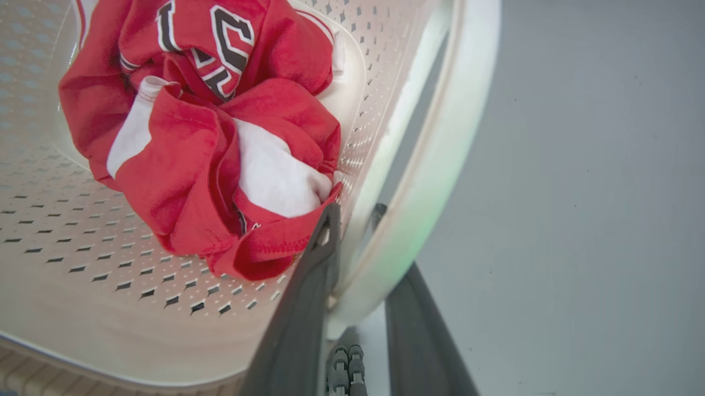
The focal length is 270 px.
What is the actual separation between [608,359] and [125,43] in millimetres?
701

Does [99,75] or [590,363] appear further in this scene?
[590,363]

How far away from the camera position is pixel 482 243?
391mm

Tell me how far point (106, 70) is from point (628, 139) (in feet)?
2.094

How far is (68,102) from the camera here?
0.171 m

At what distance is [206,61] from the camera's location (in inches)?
6.89

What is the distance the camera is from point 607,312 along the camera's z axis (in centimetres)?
40.0

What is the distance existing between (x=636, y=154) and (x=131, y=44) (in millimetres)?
631

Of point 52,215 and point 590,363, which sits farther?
point 590,363

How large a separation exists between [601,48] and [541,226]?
0.997ft

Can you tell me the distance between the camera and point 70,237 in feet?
0.534

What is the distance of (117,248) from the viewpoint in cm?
16.7

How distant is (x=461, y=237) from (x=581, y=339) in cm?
25.6

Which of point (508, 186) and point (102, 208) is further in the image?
point (508, 186)

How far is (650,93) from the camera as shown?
41.1 cm

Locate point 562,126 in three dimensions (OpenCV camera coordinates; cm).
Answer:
(31.3, -10.2, 39.1)

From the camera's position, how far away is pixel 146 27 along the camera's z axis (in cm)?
16.7

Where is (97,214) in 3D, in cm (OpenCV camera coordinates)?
(-18.1, 1.4, 18.6)

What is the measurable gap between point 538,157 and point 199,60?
1.402ft

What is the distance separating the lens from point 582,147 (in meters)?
0.391

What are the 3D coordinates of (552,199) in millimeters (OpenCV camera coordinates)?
(294, 7, 388)
